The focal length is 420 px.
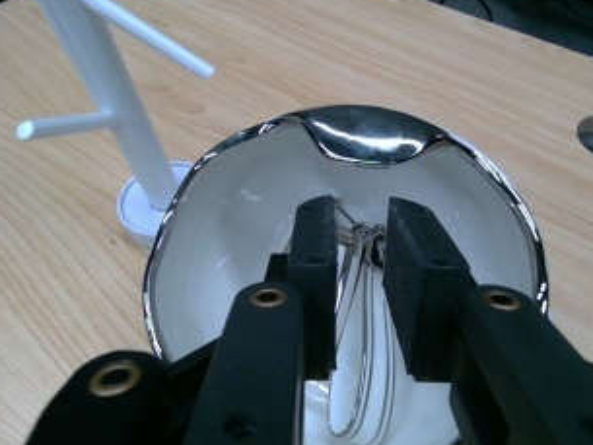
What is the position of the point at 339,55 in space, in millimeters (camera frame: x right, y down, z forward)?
(37, -141, 354)

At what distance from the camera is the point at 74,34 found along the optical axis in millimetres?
168

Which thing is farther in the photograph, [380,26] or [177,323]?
[380,26]

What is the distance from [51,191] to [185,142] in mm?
93

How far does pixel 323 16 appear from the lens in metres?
0.388

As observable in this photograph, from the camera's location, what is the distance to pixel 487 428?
6.4 cm

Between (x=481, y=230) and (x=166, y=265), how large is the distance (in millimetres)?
113

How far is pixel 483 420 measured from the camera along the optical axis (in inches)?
2.58

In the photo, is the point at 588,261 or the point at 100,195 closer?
the point at 588,261

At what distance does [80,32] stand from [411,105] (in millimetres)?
222

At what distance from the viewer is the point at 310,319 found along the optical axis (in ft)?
0.260

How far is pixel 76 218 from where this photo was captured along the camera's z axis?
276 mm

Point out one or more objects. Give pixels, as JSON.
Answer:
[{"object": "bowl", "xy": [343, 278]}, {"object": "whisk", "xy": [358, 366]}]

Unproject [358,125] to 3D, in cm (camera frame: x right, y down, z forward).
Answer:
(2.0, -3.1, 13.4)

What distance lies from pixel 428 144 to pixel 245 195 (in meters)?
0.073

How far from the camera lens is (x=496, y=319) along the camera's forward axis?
6.5 cm

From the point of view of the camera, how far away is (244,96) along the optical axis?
0.332 meters
